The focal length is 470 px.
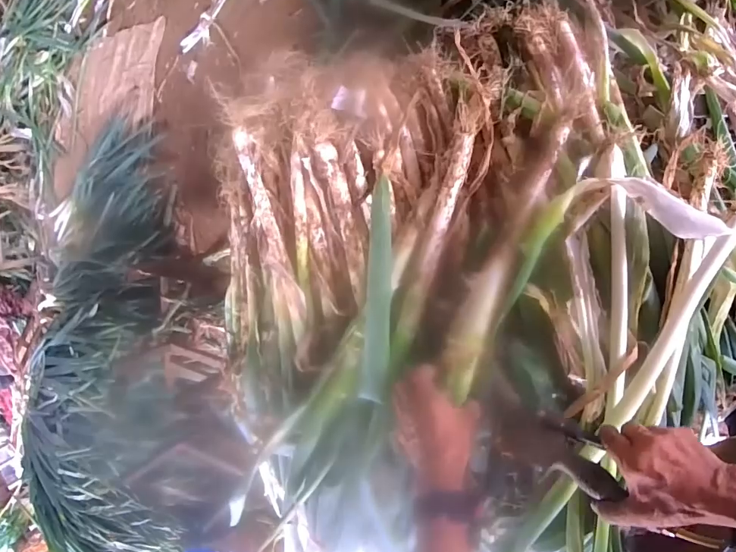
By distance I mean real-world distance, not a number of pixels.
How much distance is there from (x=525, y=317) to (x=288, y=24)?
1010mm

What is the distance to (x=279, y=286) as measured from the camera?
650mm

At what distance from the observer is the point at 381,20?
0.971 meters

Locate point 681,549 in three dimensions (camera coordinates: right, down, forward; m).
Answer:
(0.346, 0.349, 0.399)

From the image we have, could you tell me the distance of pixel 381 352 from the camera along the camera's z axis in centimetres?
60.6

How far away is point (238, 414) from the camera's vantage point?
0.871m

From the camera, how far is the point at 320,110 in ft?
1.930

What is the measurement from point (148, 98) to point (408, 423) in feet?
4.512

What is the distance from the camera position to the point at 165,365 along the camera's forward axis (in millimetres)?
1278

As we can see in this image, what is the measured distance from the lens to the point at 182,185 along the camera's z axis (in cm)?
137.7

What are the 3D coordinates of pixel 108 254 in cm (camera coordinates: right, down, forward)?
(-83.1, -4.7, 130.7)

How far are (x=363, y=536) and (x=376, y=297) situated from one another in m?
0.385

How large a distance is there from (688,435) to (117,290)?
1.408 m

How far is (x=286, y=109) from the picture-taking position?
24.35 inches

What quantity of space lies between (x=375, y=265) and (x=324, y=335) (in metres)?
0.131

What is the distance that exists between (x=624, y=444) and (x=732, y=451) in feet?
1.083

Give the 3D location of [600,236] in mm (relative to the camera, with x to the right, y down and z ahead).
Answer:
(289, -48, 533)

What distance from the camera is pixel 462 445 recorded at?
0.470 m
